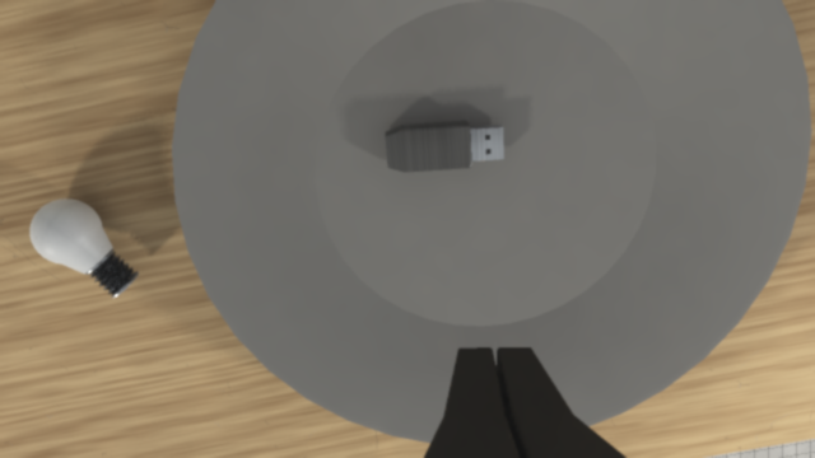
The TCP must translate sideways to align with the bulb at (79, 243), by 5.4 in to the left.
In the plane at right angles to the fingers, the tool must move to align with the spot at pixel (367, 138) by 1.3 in to the left and 0.1 in up.
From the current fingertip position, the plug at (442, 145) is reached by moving 0.2 in to the left, 0.1 in up and 5.5 in forward.
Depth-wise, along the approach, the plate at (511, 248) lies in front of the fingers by 5.9 in.
